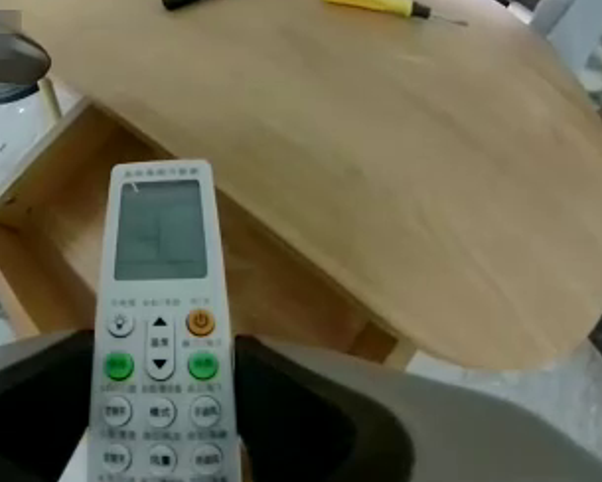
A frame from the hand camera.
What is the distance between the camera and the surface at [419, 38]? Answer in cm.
26.8 centimeters

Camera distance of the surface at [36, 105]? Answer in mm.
595 millimeters

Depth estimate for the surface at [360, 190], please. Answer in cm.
18.8 centimeters

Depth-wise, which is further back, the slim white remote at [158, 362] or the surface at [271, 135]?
the surface at [271, 135]

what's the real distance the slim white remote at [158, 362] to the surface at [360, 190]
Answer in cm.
14.5 centimeters

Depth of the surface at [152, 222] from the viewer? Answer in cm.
9.9 centimeters

